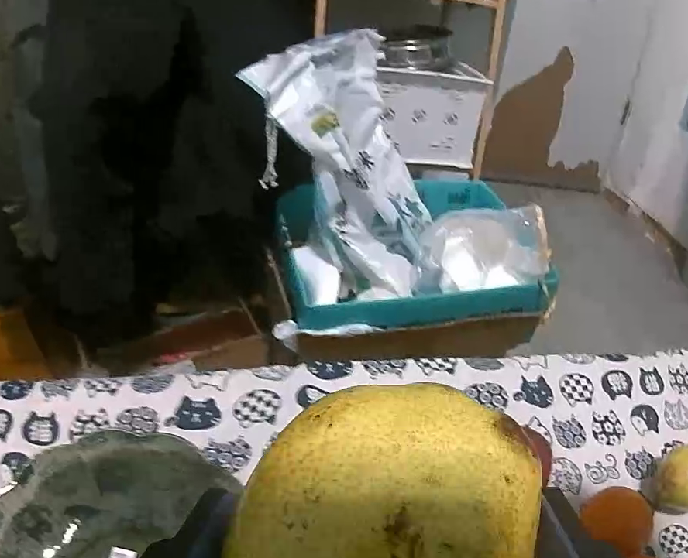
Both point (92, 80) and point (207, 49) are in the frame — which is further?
point (207, 49)

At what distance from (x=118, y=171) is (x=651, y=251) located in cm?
167.1

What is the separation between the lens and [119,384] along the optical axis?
37.7 centimetres

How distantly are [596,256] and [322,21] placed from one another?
1.15m

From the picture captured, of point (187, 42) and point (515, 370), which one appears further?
point (187, 42)

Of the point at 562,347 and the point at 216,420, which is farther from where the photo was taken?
the point at 562,347

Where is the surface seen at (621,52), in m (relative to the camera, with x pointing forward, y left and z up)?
(1.438, -1.007, 0.920)

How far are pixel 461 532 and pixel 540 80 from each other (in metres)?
1.77

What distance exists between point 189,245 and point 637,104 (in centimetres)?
175.6

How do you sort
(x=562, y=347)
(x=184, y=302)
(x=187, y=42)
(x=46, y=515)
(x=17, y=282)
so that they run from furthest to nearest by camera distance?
(x=562, y=347), (x=184, y=302), (x=17, y=282), (x=187, y=42), (x=46, y=515)

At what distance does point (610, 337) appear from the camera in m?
1.06

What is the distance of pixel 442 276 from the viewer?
0.59 meters

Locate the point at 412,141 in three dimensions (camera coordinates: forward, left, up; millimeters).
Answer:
(761, -109, 231)

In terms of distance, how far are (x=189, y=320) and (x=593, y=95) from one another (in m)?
1.63

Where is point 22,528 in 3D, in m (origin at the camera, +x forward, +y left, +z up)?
(0.281, 0.268, -0.184)

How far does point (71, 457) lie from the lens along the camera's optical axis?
325mm

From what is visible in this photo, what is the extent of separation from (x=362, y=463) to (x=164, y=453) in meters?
0.27

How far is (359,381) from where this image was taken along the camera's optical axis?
0.40m

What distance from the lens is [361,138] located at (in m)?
0.63

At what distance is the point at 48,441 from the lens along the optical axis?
33.6 centimetres

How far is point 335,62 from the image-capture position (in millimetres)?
551

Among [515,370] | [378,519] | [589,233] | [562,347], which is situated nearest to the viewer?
[378,519]

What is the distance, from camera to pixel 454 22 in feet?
3.09
